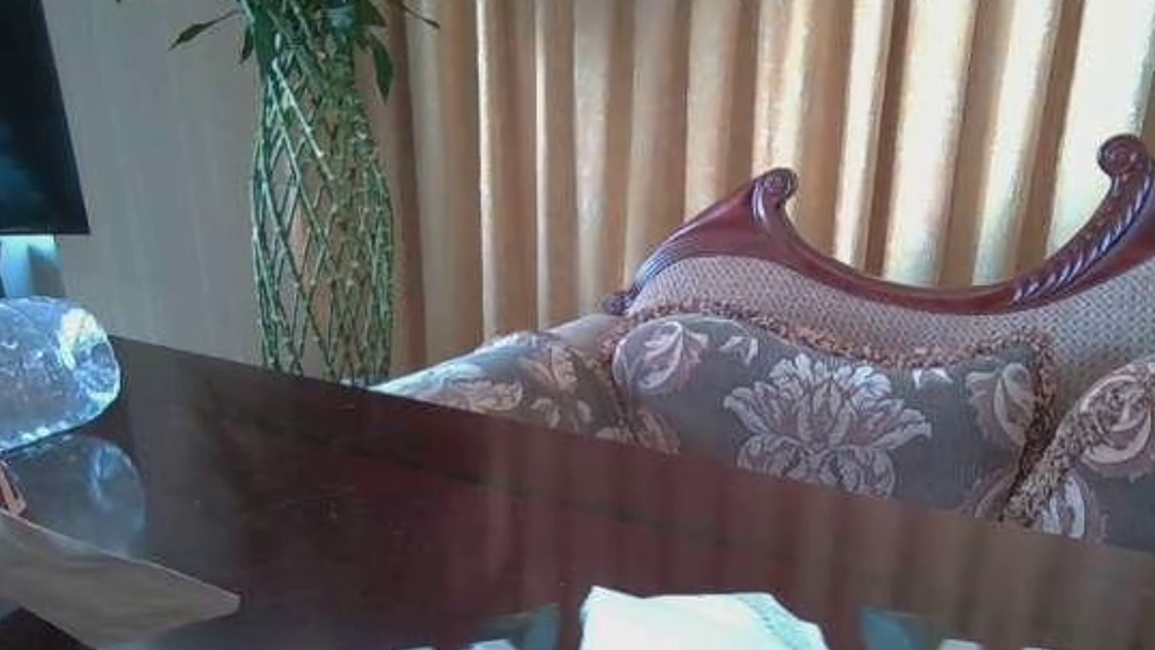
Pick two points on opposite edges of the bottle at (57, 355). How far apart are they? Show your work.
True size ≈ 6.6 cm
Edges: (57, 299), (57, 436)
Apparent size = 436 - 299 = 137 px
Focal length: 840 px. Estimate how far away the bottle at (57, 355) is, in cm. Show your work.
Distance from the camera = focal length × true size / apparent size = 840 × 6.6 / 137 = 40.5 cm
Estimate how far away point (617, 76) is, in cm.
217.7
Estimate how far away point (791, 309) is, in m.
1.46
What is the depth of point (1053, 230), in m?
1.84
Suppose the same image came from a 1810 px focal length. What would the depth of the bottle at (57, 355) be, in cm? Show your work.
Distance from the camera = focal length × true size / apparent size = 1810 × 6.6 / 137 = 87.2 cm
